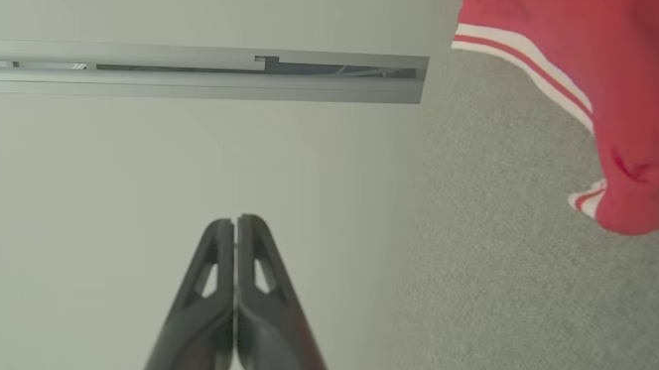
camera to point (239, 16) distance pls
Answer in meters. A rough figure will do. Number only.
0.68
distance from camera to point (563, 121), in meters? A rough figure will do. Number only.
0.24
Which object, point (381, 74) or point (465, 112), has more distance to the camera?
point (381, 74)
